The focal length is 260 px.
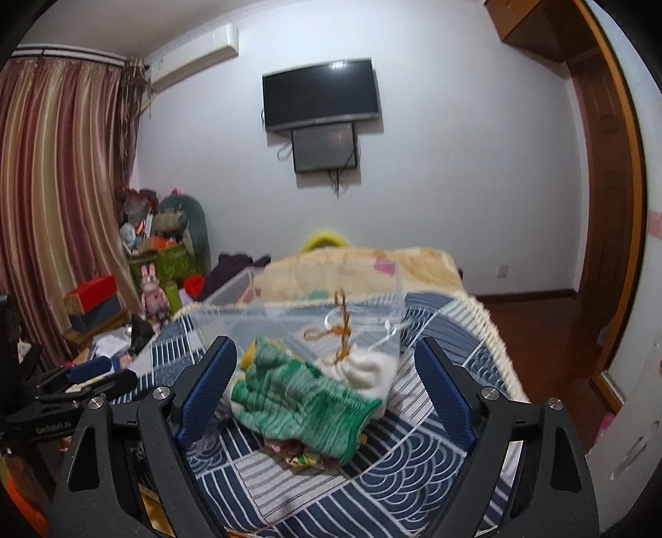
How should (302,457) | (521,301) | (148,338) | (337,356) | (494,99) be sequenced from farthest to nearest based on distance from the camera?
(521,301) > (494,99) > (148,338) > (337,356) > (302,457)

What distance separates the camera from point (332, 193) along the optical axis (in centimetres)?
158.0

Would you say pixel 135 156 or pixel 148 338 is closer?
pixel 148 338

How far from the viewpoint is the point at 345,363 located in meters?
0.192

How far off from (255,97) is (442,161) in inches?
52.52

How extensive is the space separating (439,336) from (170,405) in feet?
0.909

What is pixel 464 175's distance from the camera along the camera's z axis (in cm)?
138.1

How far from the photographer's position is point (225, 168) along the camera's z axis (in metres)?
1.627

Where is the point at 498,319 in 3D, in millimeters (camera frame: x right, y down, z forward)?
(1187, 302, 1431)

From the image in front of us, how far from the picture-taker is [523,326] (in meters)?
1.296

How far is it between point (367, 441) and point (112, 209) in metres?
2.140

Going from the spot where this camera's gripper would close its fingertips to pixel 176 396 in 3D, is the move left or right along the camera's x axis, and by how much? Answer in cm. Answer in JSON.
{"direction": "left", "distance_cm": 4.9}

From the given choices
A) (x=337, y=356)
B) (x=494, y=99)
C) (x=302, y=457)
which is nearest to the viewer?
(x=302, y=457)

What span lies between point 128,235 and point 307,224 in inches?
55.52

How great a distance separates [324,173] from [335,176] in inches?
2.96

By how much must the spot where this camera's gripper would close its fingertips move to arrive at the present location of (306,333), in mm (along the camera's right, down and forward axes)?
(-18, 21, 117)

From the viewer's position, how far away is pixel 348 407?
15.9 centimetres

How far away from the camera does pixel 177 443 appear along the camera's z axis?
52mm

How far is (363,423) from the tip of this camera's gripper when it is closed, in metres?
0.074

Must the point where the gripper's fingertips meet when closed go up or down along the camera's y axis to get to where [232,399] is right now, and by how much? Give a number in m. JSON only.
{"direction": "down", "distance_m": 0.067}

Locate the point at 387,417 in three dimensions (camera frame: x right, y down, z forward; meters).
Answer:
(0.057, 0.127, 0.199)

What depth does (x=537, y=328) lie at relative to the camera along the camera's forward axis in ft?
4.045

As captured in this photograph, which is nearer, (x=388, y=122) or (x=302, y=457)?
(x=302, y=457)

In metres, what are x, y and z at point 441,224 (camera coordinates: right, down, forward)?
(0.767, -0.328, 1.523)

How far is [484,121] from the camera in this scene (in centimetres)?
121.9

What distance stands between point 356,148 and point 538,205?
1.388 metres

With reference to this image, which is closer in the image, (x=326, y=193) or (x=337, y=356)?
(x=337, y=356)
